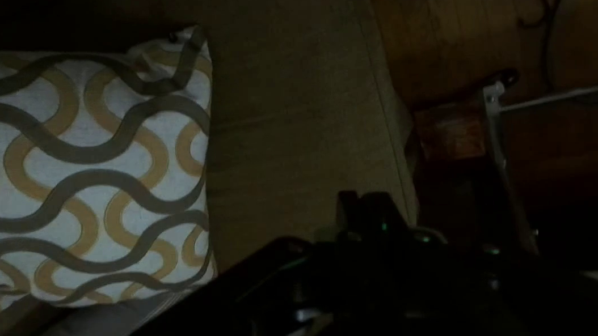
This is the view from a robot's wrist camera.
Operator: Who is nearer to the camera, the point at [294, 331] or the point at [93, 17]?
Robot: the point at [294, 331]
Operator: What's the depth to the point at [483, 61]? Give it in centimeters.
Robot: about 91.5 cm
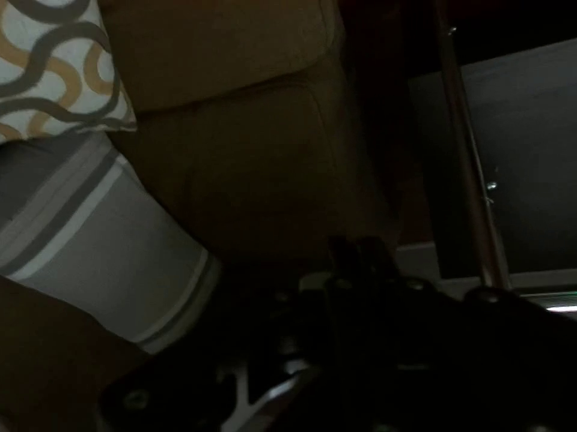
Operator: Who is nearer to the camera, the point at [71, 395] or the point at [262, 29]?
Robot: the point at [262, 29]
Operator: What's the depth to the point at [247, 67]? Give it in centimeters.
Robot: about 68.1 cm
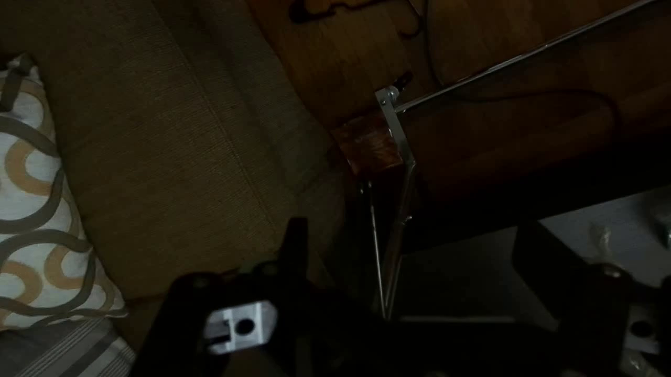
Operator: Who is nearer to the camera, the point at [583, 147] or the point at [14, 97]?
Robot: the point at [14, 97]
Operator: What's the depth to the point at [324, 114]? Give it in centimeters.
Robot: about 96.1 cm
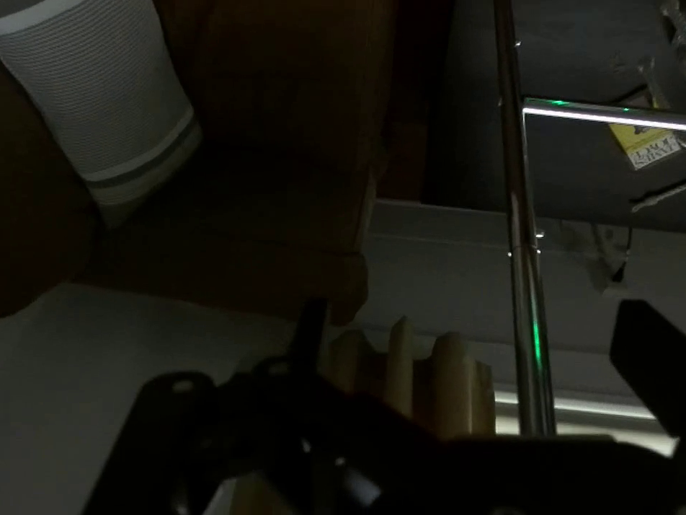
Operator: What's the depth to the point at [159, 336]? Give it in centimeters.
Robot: about 155.4 cm
